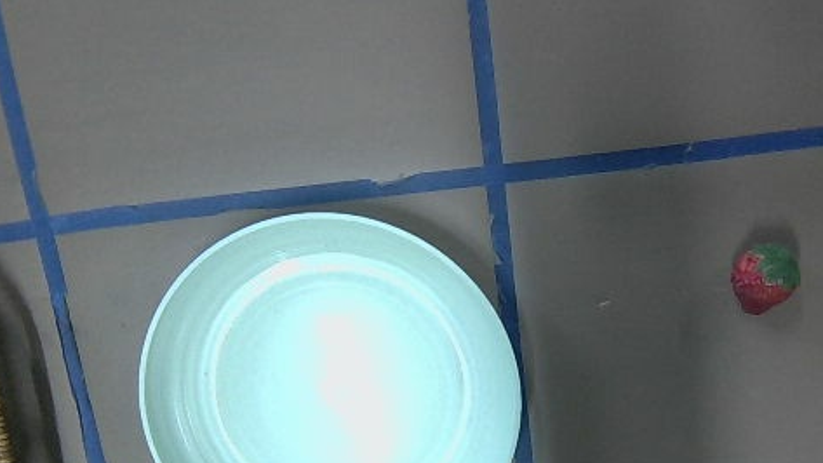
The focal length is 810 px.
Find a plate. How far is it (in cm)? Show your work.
Pixel: (329, 380)
Edge pixels: (143, 346), (516, 440)
Apparent span = √((516 - 143)² + (440 - 346)²) = 385 px
Physical span ≈ 19.8 cm
Depth = focal length · physical span / apparent span = 810 · 19.8 / 385 = 41.7 cm
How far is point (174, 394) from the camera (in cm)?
42.9
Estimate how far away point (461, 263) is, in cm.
42.7
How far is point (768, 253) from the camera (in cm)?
40.0
